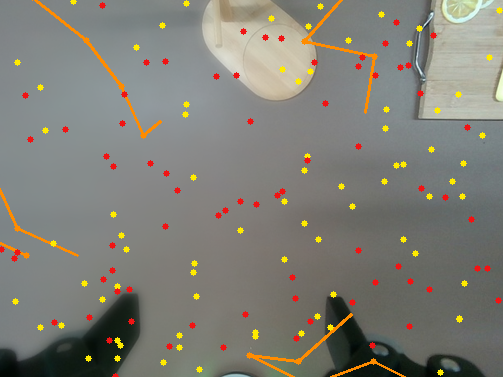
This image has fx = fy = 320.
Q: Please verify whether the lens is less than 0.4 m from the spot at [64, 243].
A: No
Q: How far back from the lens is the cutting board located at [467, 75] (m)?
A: ~0.545 m
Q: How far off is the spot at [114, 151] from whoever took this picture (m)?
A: ~0.602 m
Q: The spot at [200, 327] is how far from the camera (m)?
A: ~0.668 m
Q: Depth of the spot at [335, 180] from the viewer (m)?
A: ~0.601 m
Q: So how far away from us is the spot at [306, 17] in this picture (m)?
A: ~0.551 m
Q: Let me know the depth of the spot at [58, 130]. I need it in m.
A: ~0.597 m
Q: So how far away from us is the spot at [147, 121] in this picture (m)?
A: ~0.590 m
